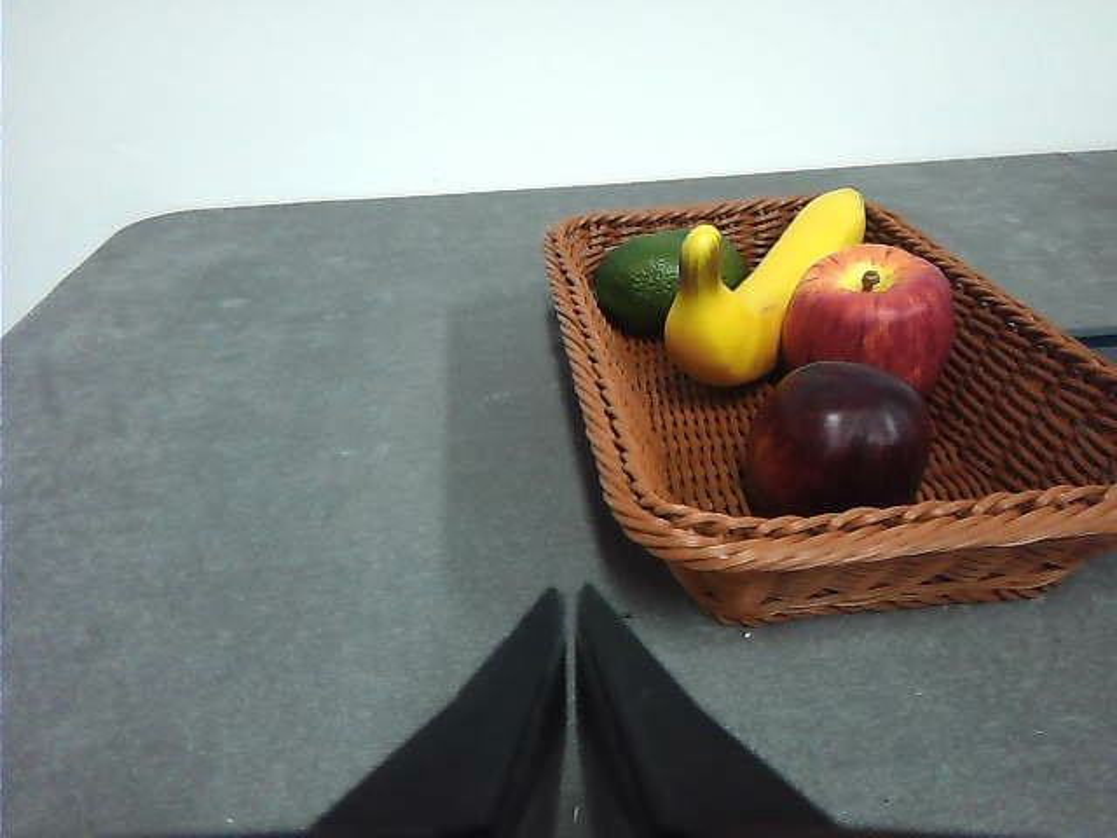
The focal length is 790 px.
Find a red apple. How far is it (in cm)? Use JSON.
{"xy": [871, 313], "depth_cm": 32.0}
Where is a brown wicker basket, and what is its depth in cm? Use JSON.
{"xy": [637, 458], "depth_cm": 25.2}
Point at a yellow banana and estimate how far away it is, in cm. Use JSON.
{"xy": [751, 299], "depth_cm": 36.2}
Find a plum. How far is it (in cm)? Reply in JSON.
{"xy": [840, 437], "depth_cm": 26.5}
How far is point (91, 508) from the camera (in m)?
0.343
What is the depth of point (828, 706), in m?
0.248
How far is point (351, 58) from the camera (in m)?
0.633
